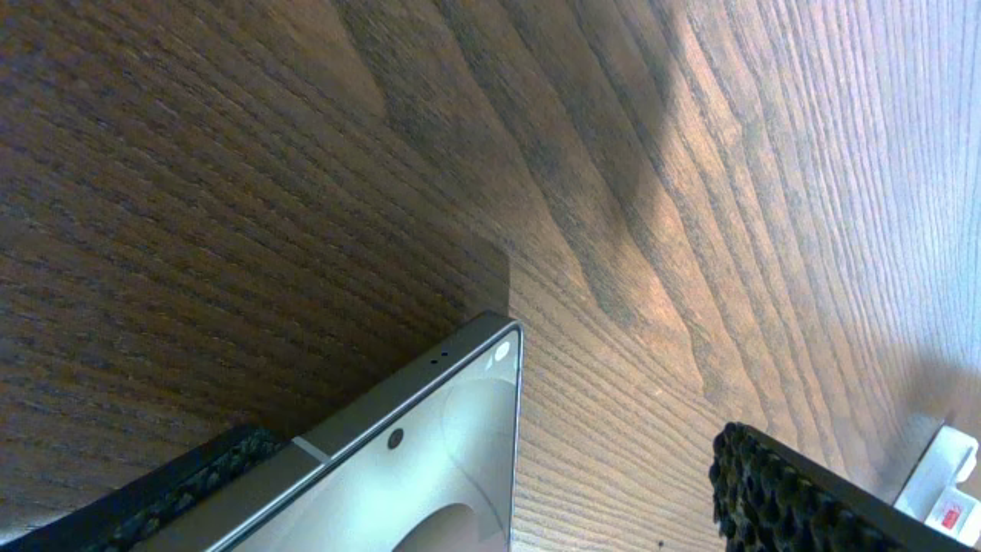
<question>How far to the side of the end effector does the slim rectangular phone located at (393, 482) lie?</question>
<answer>left: 1.6 cm</answer>
